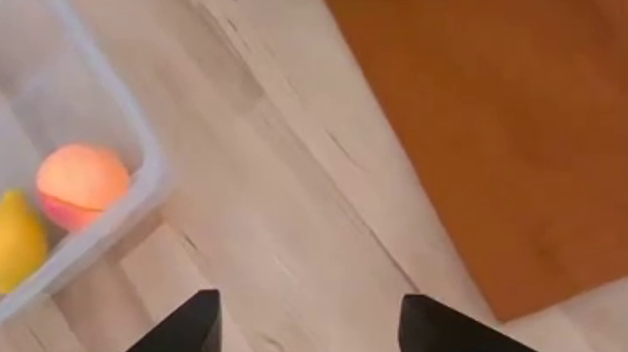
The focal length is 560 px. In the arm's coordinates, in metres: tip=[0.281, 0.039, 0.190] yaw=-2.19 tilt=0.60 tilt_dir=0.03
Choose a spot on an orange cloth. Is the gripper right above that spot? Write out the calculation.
Orange cloth: pixel (601, 97)
Spot straight below the gripper: (411, 296)
Error right in the image ≈ 0.089 m
Error up in the image ≈ 0.093 m
Image right, in the arm's axes = (cos(yaw), sin(yaw)) = (cos(-2.19), sin(-2.19)) = (-0.580, -0.814)
Image up, in the arm's axes = (-sin(yaw), cos(yaw)) = (0.814, -0.580)
Move = error right * image right + error up * image up = 0.089 * (-0.580, -0.814) + 0.093 * (0.814, -0.580) = (0.024, -0.126) m
Goal = tip + move = (0.281, 0.039) + (0.024, -0.126) = (0.305, -0.087) m
Length of the move = sqrt(0.024^2 + (-0.126)^2) = 0.128 m
Lined up (within 0.02 m)? 0.128 >= 0.02, so no
